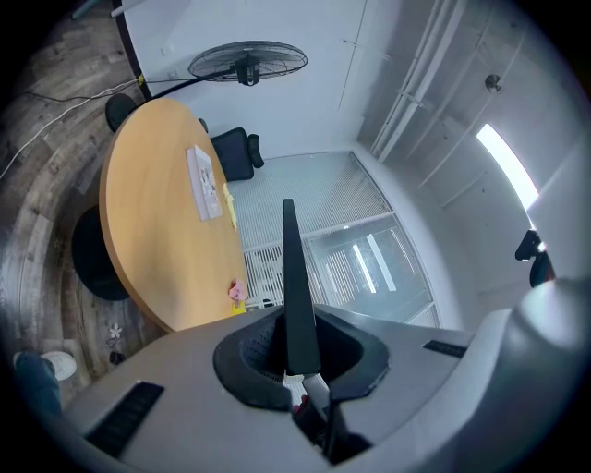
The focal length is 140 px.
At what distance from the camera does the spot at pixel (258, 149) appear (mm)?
Its depth is about 1310 mm.
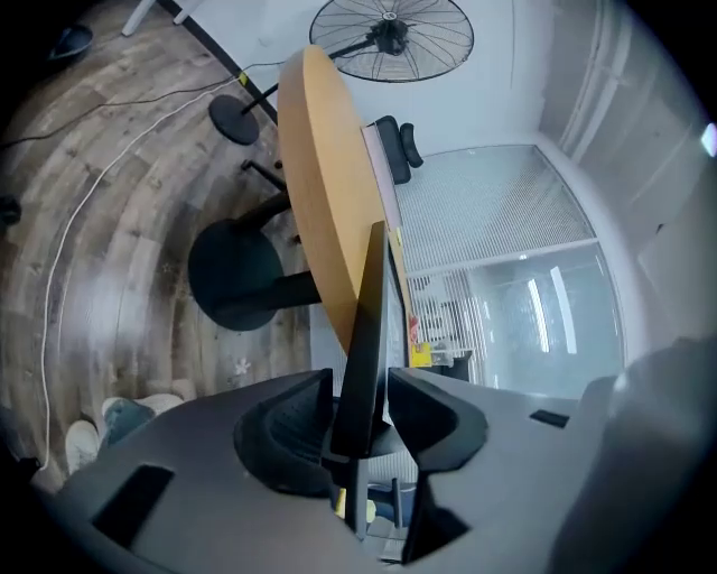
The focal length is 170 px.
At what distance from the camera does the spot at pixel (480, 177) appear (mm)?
Its depth is about 1044 mm.
